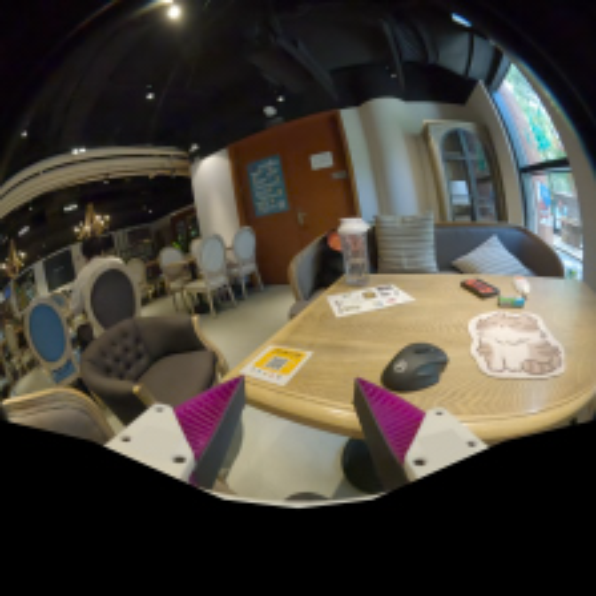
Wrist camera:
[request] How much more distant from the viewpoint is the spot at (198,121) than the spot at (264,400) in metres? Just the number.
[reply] 2.14
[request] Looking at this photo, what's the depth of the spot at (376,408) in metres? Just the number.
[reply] 0.11
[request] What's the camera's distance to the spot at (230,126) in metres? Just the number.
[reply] 2.80
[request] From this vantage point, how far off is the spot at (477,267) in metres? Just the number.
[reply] 1.09
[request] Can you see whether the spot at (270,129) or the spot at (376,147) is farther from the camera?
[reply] spot at (270,129)
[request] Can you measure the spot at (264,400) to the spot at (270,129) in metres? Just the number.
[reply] 3.49
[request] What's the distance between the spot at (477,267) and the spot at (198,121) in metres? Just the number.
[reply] 3.84
